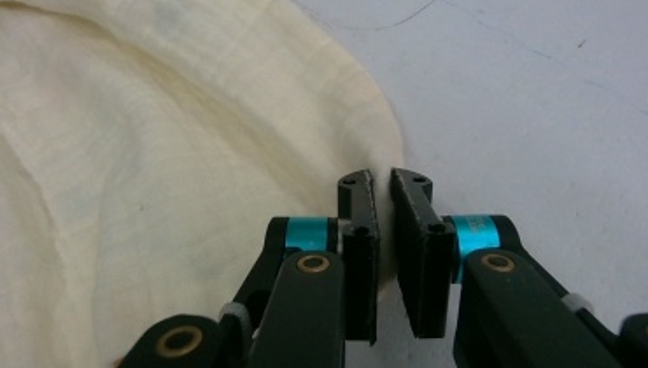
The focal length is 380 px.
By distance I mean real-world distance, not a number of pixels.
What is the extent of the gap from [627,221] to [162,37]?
0.171 m

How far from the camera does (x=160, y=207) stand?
11.8cm

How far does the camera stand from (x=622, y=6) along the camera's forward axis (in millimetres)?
135

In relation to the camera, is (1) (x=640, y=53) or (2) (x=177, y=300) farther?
(1) (x=640, y=53)

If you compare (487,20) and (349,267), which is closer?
(349,267)

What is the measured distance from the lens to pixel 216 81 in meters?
0.138

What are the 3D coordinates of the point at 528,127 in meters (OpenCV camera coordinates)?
(0.066, -0.018, 0.120)

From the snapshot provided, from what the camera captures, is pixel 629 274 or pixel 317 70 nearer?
pixel 629 274

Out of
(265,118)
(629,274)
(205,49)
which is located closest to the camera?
(629,274)

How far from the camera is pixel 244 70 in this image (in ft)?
0.452

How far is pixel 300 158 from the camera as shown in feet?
0.373

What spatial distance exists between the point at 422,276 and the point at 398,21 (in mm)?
111

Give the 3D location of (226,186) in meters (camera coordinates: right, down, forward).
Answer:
(-0.029, 0.001, 0.117)

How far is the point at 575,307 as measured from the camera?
0.059m

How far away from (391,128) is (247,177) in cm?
4.6

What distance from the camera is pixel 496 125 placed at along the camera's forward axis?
0.122 meters

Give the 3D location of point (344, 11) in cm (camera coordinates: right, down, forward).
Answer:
(0.8, -7.1, 15.7)

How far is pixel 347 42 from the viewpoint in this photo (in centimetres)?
14.7

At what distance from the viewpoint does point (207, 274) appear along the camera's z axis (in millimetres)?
102

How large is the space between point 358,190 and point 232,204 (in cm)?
4.2

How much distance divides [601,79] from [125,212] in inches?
6.32

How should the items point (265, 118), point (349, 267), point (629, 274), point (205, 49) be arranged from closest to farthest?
point (349, 267)
point (629, 274)
point (265, 118)
point (205, 49)

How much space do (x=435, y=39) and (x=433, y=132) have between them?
42 mm
